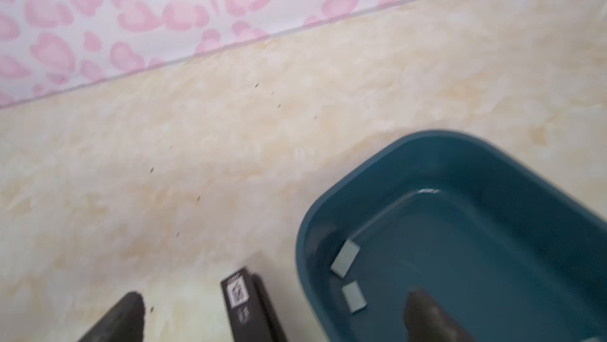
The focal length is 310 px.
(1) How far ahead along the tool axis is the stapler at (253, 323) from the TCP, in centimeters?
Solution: 7.5
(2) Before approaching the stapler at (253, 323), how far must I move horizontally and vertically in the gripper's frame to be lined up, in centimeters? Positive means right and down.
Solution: -1.1, 12.2
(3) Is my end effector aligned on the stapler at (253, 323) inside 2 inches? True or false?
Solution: false
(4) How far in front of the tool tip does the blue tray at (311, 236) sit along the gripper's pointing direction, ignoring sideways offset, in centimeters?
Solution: 10.8
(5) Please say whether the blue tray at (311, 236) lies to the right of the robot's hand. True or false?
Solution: true
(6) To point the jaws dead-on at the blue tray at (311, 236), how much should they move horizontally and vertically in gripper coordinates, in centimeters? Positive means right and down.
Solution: 3.0, 8.0
